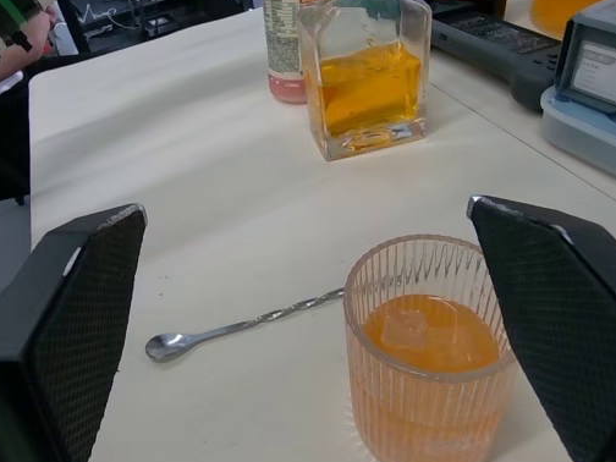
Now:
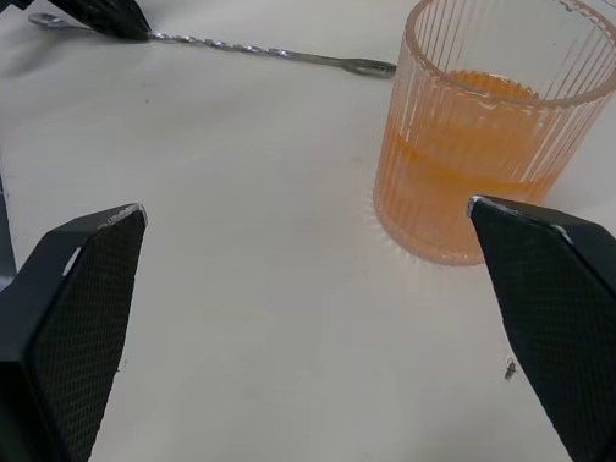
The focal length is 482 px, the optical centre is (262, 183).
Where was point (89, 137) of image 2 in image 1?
hidden
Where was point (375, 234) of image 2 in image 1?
[352, 438]
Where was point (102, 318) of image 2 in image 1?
on the gripper
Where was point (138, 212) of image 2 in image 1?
on the gripper
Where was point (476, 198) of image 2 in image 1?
on the gripper
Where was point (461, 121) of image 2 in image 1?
[390, 374]
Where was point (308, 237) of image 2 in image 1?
[290, 440]
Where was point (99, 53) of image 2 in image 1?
hidden
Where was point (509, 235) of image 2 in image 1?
on the gripper
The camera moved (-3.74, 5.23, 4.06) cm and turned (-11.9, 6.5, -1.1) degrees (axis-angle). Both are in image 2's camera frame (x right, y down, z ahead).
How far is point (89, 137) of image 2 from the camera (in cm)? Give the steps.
Same point in image 1: hidden, so can't triangulate
Depth ≈ 26.6 cm
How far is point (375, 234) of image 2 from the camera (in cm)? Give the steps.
Same point in image 1: (352, 438)
Lens distortion: small
Corrected for the turn = (352, 438) rotated by (11.9, -6.5, 1.1) degrees = (288, 320)
Shift in x = 288 − 375 = -87 px
Pixels from centre = 288 − 262 = 26 px
Depth = (focal length × move right − pixels from centre × move ahead) ÷ shift = (482 × (-3.74) − 26 × 4.06) ÷ (-87) = (-1802.68 − 105.56) ÷ (-87) = -1908.24 ÷ (-87) = 21.9 cm
